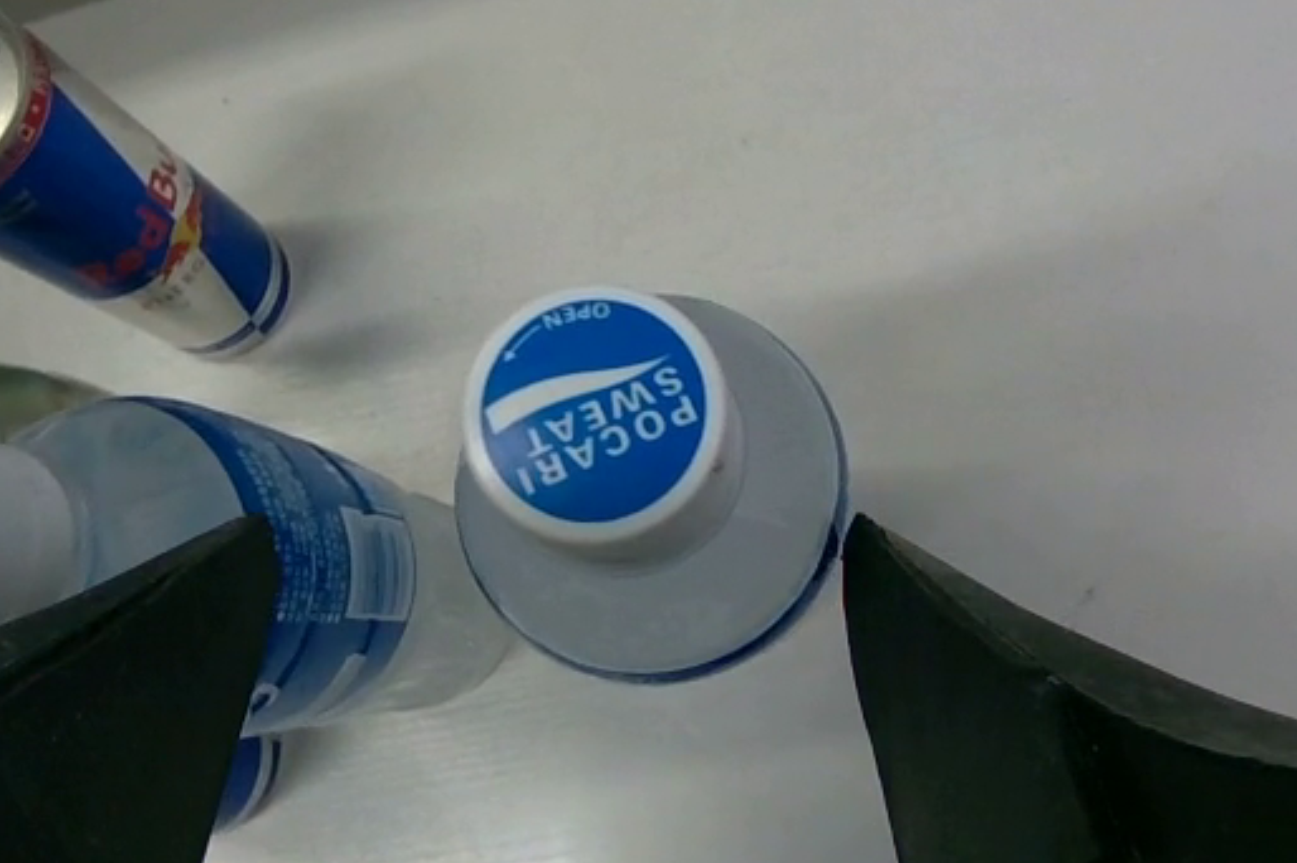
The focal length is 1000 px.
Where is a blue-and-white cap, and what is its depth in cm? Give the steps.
Location: (601, 417)
Edge pixels: (465, 423), (738, 423)
Size in pixels = 738 - 465 = 273 px
True size ≈ 2.9 cm
Depth = focal length * true size / size in pixels = 1000 * 2.9 / 273 = 10.6 cm
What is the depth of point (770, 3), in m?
0.340
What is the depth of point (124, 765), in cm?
10.3
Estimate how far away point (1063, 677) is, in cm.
8.7
